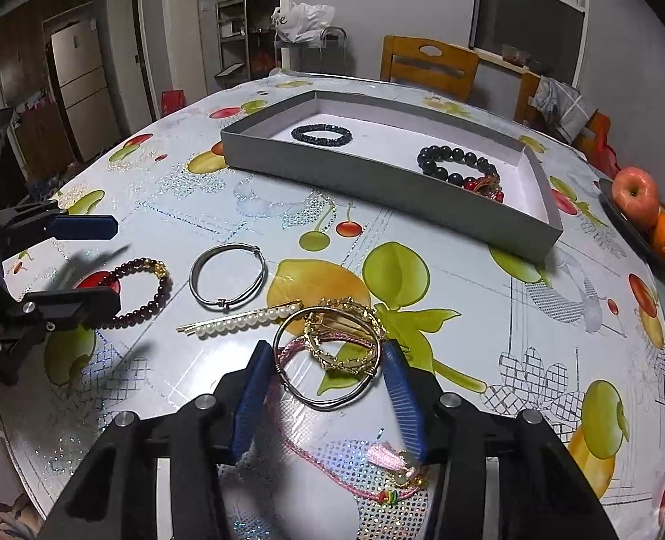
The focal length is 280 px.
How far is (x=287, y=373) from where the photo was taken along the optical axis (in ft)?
0.403

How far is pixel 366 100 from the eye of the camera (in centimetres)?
32.3

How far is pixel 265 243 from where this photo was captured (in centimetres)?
18.0

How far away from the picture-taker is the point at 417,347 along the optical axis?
0.134m

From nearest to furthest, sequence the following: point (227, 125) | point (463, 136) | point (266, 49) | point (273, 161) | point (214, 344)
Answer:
1. point (214, 344)
2. point (273, 161)
3. point (463, 136)
4. point (227, 125)
5. point (266, 49)

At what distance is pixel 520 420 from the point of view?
0.063 m

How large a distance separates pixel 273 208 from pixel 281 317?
0.096m

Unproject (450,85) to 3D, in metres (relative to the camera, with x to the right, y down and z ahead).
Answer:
(0.488, -0.765, 0.911)

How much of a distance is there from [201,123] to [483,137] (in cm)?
39.1

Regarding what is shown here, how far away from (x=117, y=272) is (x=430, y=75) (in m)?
1.265

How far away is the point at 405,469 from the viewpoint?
9.3 centimetres

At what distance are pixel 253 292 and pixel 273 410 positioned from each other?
67 millimetres

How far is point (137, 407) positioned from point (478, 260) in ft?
0.730

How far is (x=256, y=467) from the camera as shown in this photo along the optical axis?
0.092 metres

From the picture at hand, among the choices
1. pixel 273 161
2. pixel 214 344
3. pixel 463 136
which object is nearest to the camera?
pixel 214 344

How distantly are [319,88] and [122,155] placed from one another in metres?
0.383

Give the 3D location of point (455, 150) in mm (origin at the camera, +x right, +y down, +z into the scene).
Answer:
(135, -131, 269)

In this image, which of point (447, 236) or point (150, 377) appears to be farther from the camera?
point (447, 236)

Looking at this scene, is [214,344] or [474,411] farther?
[214,344]

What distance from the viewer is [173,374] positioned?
0.117 m

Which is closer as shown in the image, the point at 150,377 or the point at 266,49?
the point at 150,377

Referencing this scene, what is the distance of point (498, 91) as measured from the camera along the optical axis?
0.915 m

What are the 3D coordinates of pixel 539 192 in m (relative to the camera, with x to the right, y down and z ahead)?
(0.197, -0.075, 0.209)
